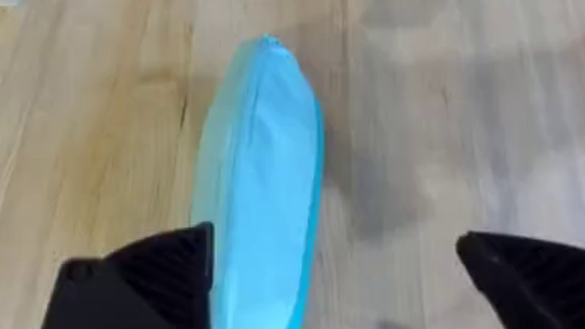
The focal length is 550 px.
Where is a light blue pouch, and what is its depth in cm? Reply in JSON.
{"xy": [261, 144], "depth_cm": 34.7}
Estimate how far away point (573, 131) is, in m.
0.412
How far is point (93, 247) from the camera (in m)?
0.419
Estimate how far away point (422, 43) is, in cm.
46.5
